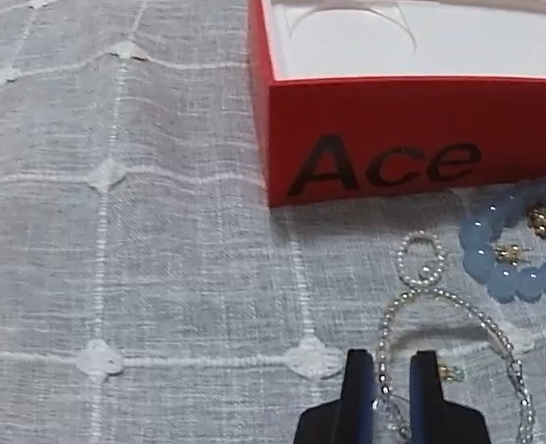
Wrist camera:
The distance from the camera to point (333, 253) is 6.7 inches.
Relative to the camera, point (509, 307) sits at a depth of 6.3 inches.
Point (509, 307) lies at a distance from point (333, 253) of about 2.6 inches.
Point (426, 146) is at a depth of 6.5 inches.
